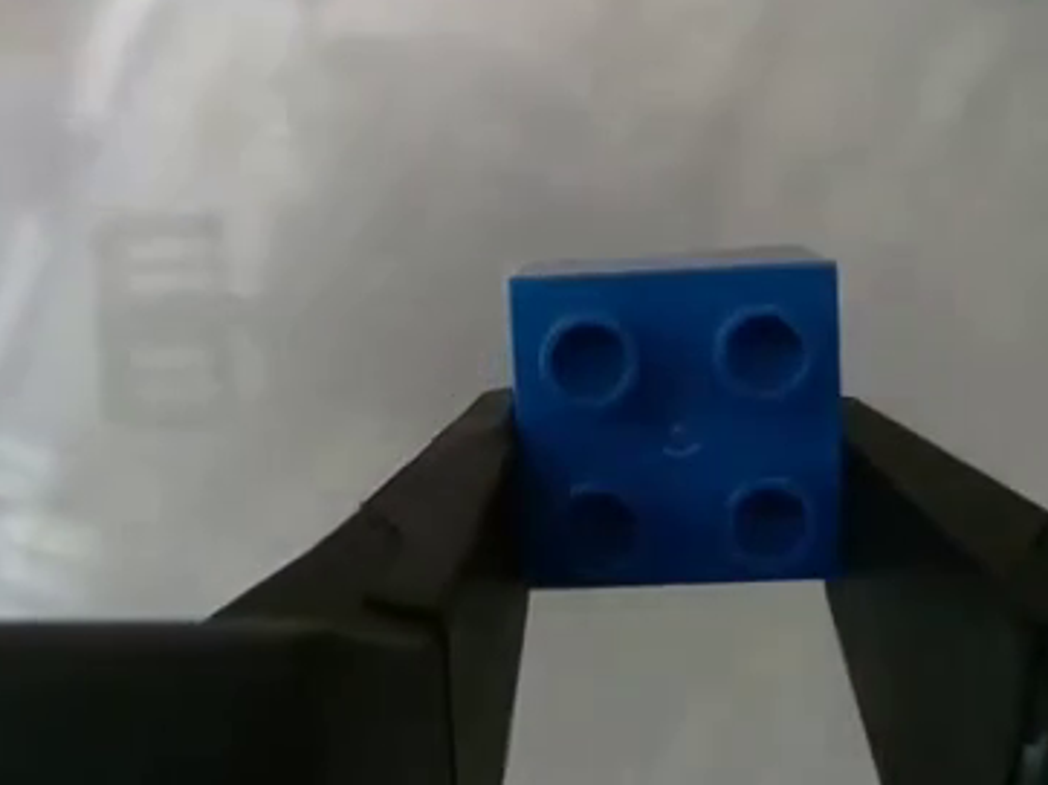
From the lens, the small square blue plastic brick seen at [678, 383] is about 8.6 cm away.
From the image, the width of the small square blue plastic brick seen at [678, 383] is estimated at 3.0 cm.
